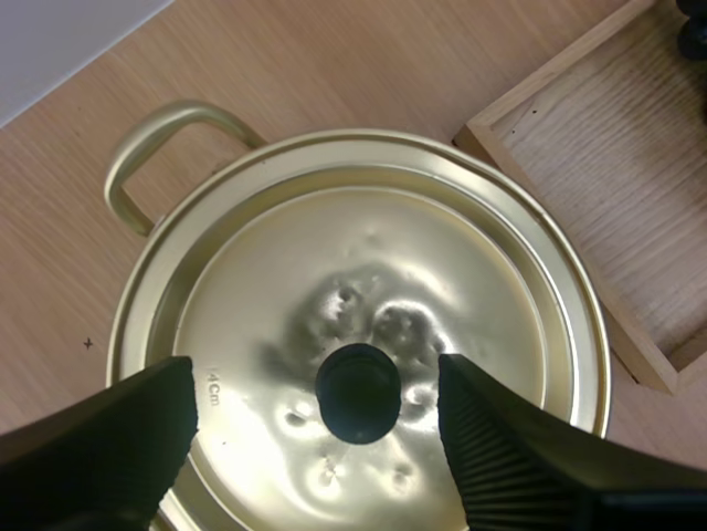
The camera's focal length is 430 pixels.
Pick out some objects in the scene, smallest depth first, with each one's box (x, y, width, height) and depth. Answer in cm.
black object: [439, 355, 268, 176]; 6.9 cm
black object: [0, 357, 197, 174]; 7.7 cm
black object: [315, 344, 86, 101]; 12.0 cm
gold metal pot: [106, 102, 504, 429]; 15.1 cm
wooden tray: [454, 0, 253, 393]; 21.7 cm

